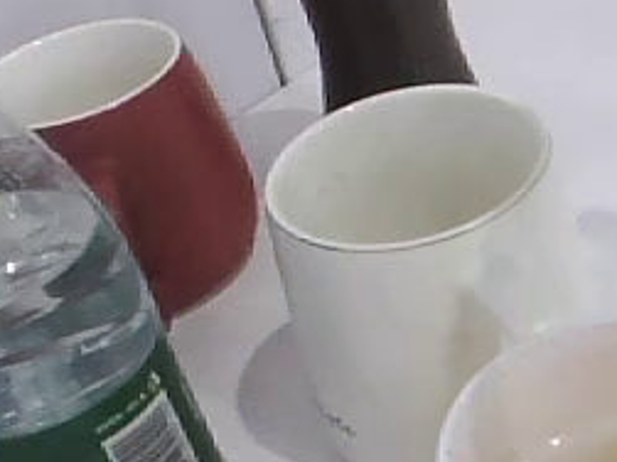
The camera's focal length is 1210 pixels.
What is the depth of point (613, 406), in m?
0.283
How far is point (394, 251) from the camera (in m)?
0.308
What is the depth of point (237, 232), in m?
0.460
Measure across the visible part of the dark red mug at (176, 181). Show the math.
Real size: about 11.4 cm
Opposite edges: (55, 35), (245, 264)
Size in the image = sqrt((245 - 55)^2 + (264 - 35)^2) = 298 px
